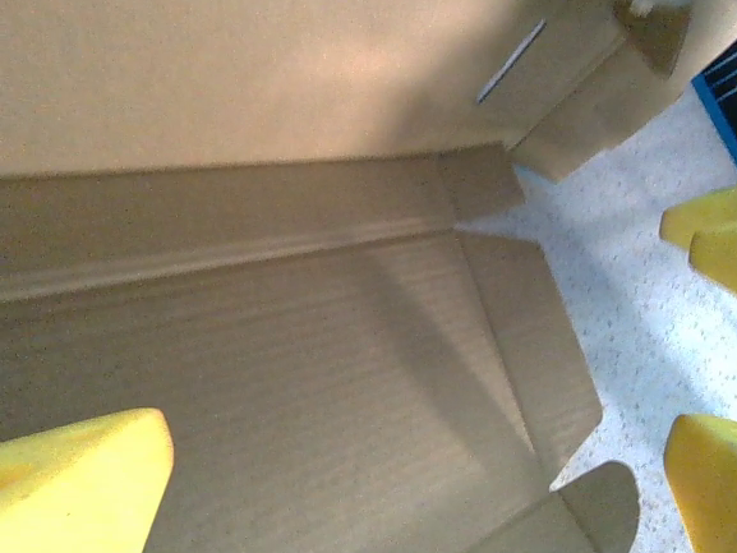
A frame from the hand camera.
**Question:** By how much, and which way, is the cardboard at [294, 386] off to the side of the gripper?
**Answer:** 55 mm to the left.

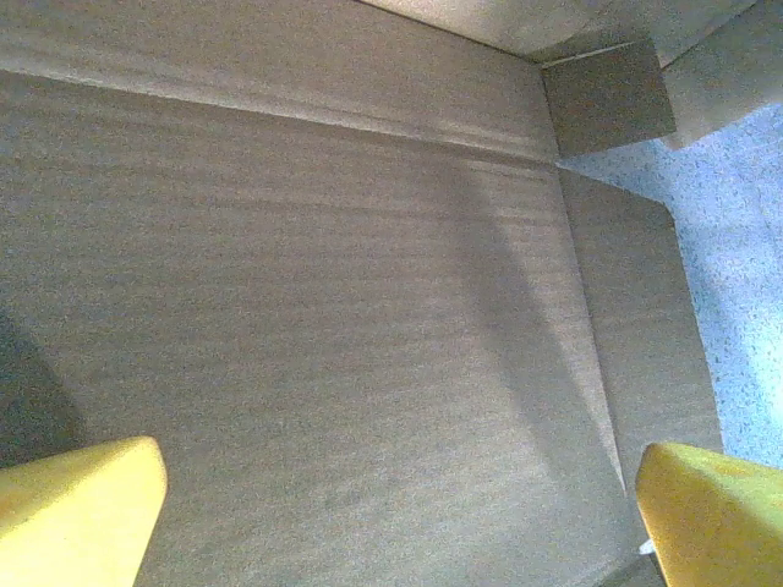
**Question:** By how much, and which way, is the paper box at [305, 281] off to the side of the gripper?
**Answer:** 26 mm to the left.

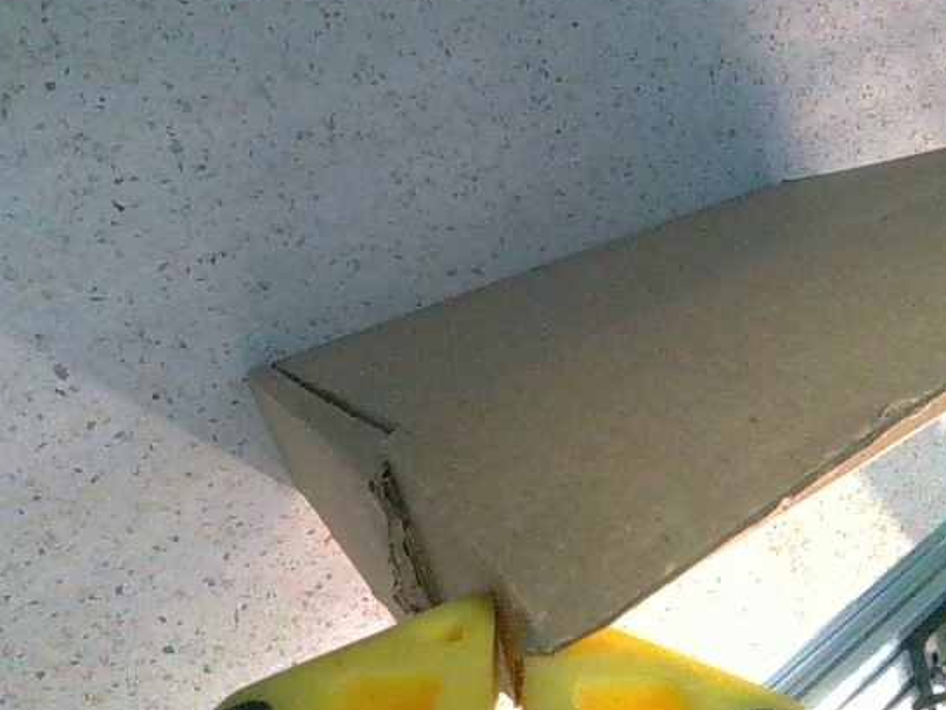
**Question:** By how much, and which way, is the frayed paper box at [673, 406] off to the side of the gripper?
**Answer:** 28 mm to the right.

